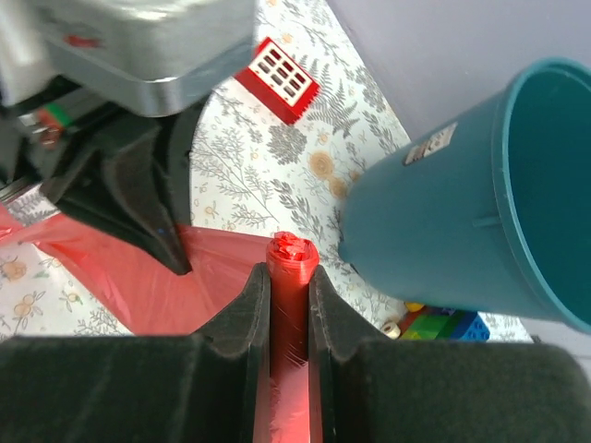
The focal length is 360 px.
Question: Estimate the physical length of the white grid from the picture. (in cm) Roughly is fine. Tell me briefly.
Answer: I'd say 7 centimeters.

